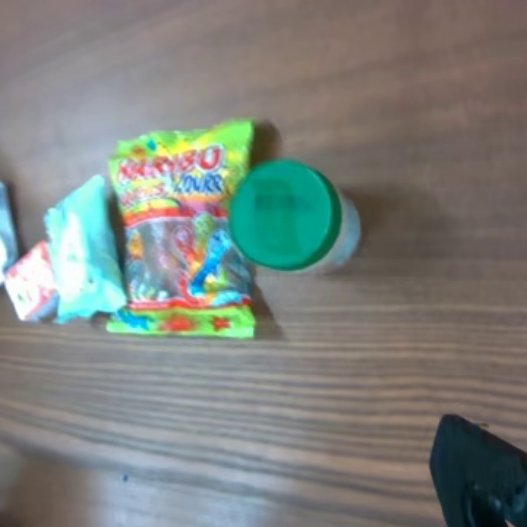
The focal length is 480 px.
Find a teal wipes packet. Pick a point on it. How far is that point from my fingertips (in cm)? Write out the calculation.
Where the fingertips would meet: at (202, 436), depth ≈ 9.5 cm
Teal wipes packet: at (82, 246), depth ≈ 42.0 cm
Forward = object depth - fingertip depth = 42.0 - 9.5 = 32.5 cm
Right of the fingertips ≈ -10.6 cm
Down from the fingertips ≈ -4.8 cm
Total distance = sqrt(forward^2 + right^2 + down^2) = sqrt(32.5^2 + (-10.6)^2 + (-4.8)^2) = 34.5 cm
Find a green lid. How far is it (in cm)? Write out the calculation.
Position in the image: (284, 204)
Opposite edges: (230, 215), (340, 215)
Apparent size = 340 - 230 = 110 px
Actual size ≈ 6.6 cm
Depth = focal length * actual size / apparent size = 480 * 6.6 / 110 = 28.8 cm
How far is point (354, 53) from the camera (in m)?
0.351
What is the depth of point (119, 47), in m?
0.462
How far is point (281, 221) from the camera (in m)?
0.281
